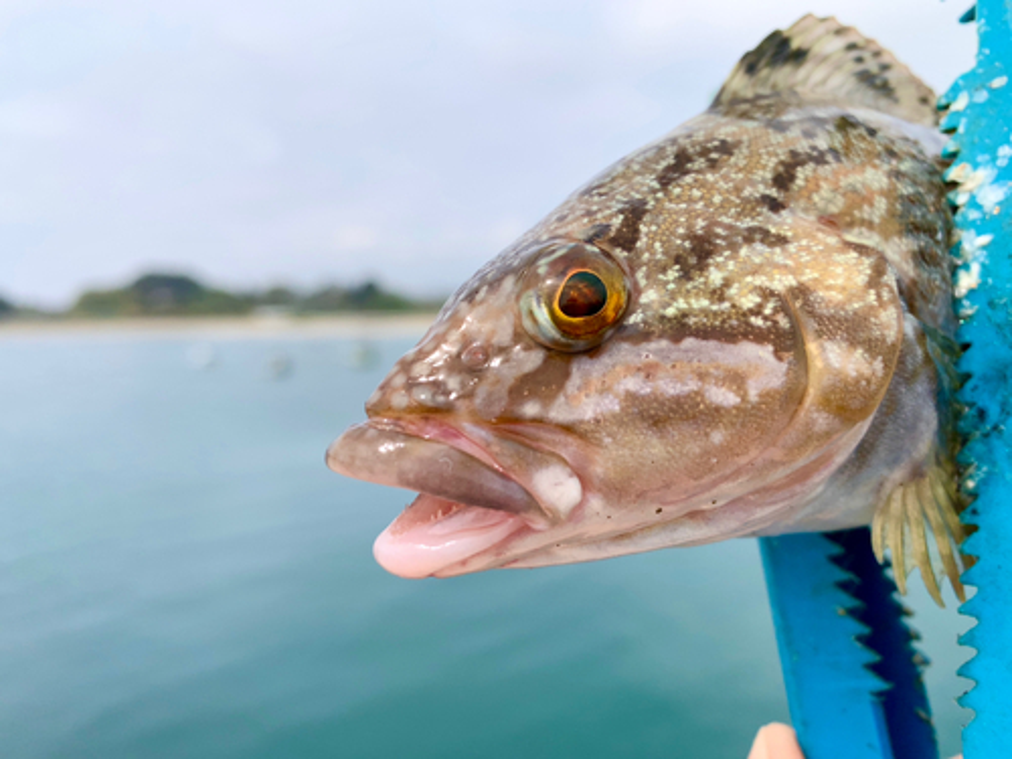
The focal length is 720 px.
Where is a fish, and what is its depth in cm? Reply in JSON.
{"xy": [703, 345], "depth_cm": 9.1}
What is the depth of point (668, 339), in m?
0.091
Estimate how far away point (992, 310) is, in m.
0.094
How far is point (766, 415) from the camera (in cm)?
9.0
